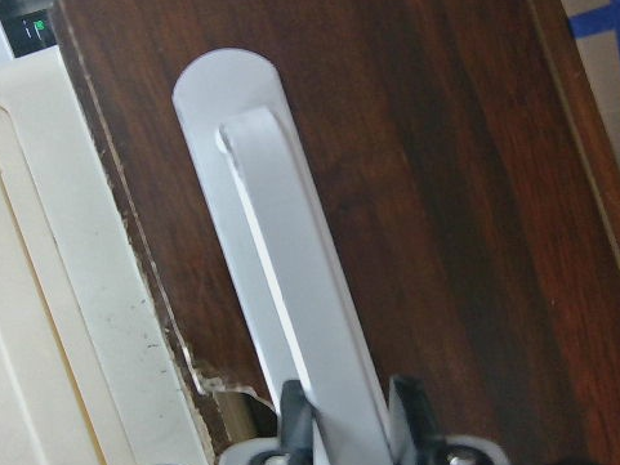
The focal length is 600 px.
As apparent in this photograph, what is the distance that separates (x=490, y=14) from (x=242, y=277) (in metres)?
0.173

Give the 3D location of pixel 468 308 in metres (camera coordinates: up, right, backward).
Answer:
(-0.032, 0.067, -0.253)

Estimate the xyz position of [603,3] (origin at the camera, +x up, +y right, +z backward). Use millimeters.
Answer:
(90, 116, -241)

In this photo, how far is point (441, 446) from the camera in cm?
11.3

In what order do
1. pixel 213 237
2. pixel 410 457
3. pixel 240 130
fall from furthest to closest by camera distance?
pixel 213 237, pixel 240 130, pixel 410 457

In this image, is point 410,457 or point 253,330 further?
point 253,330

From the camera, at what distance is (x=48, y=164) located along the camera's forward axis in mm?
246

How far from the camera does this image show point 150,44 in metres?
0.244

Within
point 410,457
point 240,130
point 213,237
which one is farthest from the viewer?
point 213,237

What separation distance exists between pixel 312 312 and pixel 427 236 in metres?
0.121

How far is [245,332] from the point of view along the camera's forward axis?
9.10 inches

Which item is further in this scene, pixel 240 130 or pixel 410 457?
pixel 240 130

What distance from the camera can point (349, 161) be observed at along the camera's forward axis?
0.252 meters

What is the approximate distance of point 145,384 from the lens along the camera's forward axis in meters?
0.245

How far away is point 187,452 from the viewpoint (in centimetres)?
24.5

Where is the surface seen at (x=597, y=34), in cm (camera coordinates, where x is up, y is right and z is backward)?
(8.1, 11.8, -24.9)

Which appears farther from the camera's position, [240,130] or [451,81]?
[451,81]

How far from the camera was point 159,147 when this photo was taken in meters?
0.241

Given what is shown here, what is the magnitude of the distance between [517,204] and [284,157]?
0.146 metres

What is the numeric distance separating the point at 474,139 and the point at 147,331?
6.25 inches

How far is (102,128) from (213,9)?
66 millimetres

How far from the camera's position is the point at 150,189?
0.240 m

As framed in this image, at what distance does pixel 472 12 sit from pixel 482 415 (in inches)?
6.75
